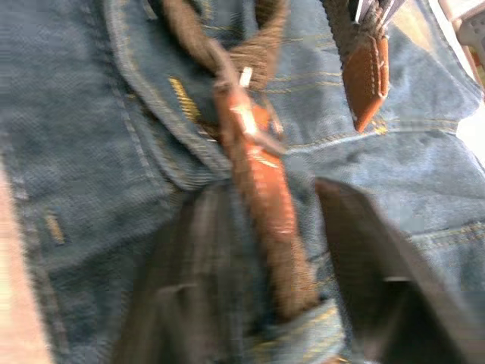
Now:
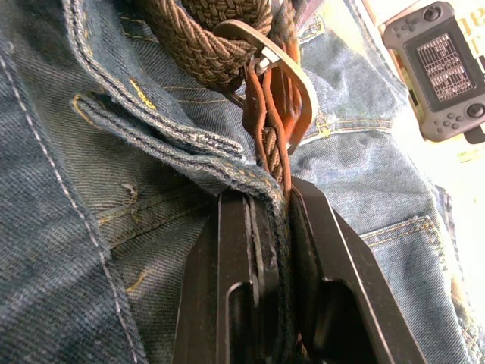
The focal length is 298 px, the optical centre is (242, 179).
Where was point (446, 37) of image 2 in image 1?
out of view
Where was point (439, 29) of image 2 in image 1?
out of view
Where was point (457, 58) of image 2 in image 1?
out of view
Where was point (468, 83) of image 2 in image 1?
out of view
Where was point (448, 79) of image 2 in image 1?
out of view
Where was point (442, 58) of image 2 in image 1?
out of view
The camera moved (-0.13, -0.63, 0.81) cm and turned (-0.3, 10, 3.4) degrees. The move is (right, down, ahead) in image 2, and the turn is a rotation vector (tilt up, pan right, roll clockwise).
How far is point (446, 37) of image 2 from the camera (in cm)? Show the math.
Same point in image 1: out of view, so can't triangulate
Estimated depth ≈ 45.7 cm
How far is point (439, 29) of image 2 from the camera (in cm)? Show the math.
Same point in image 1: out of view, so can't triangulate
Estimated depth ≈ 46.0 cm
